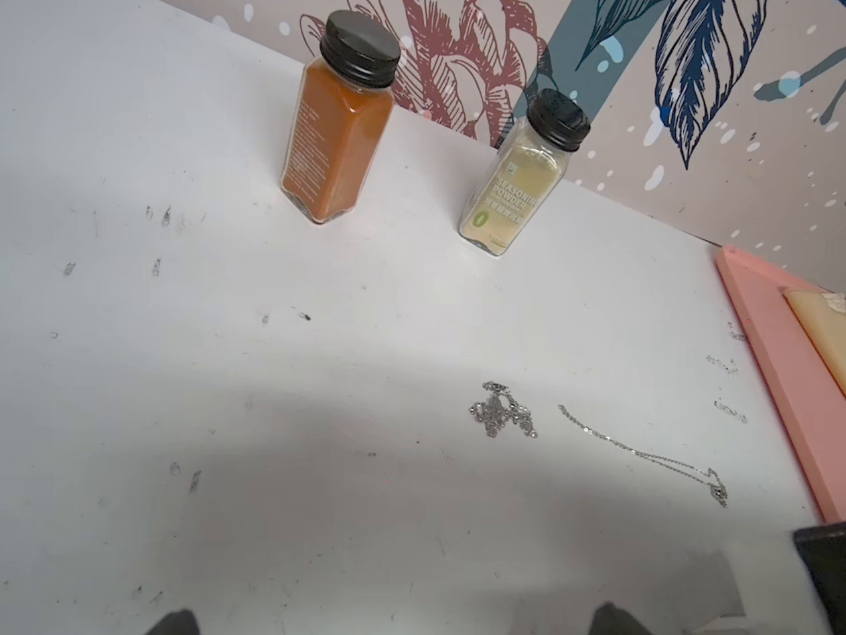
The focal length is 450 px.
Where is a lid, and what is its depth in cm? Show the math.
Location: (358, 44)
Opposite edges: (322, 36), (398, 62)
Size in pixels = sqrt((398 - 322)^2 + (62 - 36)^2) = 80 px
Physical size ≈ 4.1 cm
Distance from the camera = focal length * physical size / size in pixels = 450 * 4.1 / 80 = 23.1 cm
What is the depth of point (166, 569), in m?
0.187
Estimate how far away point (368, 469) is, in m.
0.242
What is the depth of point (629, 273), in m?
0.447
